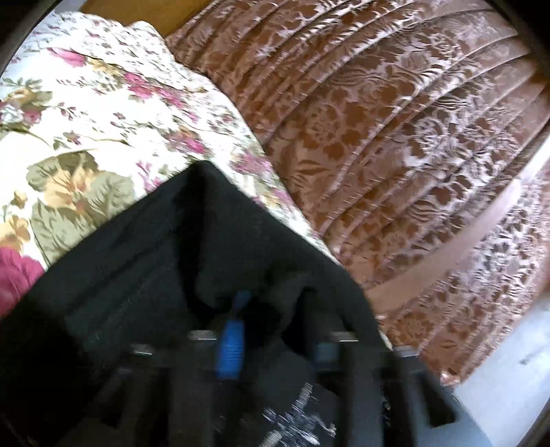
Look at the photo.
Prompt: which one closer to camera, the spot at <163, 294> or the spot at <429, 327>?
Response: the spot at <163, 294>

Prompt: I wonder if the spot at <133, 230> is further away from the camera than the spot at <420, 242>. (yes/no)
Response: no

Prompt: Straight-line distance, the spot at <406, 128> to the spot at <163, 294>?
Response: 0.604 meters

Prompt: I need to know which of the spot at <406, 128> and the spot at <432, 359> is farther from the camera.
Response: the spot at <432, 359>

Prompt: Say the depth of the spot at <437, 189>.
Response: 0.469 meters

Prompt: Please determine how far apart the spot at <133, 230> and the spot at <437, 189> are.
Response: 0.684 meters

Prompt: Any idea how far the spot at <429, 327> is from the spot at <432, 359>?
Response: 0.172 meters

